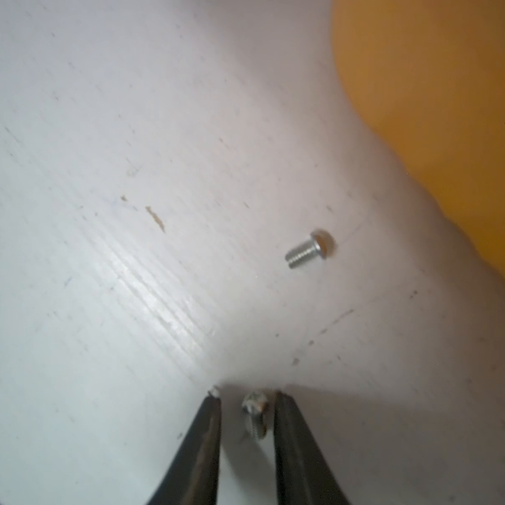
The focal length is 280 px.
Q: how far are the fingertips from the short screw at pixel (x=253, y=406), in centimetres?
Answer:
0.4
